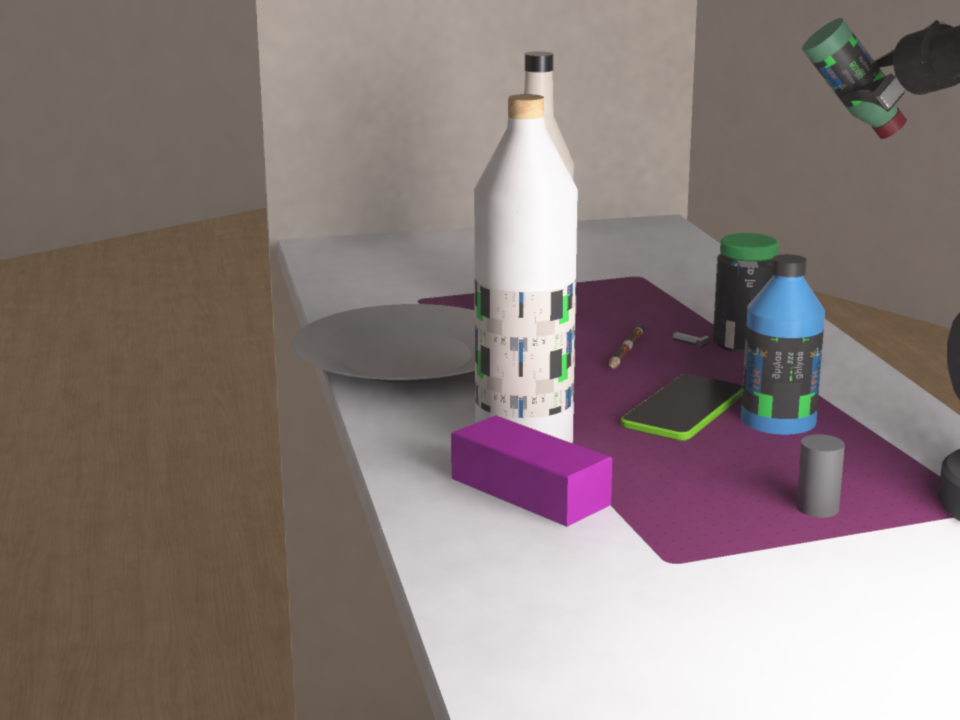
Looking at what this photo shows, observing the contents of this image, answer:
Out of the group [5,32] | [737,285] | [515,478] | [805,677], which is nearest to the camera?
[805,677]

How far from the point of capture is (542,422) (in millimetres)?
1284

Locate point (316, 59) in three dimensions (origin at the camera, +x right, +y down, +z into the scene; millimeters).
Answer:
(-211, -389, 1906)

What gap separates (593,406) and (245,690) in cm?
118.6

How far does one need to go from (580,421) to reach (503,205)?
25.4 centimetres

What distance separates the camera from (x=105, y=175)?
4.865m

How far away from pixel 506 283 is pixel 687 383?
28.6 cm

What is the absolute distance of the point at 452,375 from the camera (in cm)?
143.3

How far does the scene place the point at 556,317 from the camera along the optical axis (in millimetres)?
1257

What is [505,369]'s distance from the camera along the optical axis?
126.8 centimetres

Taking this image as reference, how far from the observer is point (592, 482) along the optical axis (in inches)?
46.49

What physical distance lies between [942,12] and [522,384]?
116.64 inches

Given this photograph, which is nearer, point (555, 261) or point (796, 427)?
point (555, 261)

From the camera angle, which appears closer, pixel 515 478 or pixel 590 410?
pixel 515 478

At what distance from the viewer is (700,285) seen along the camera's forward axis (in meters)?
1.774

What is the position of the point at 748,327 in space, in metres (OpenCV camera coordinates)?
(0.244, -0.030, 1.341)

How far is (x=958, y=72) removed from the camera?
1251mm
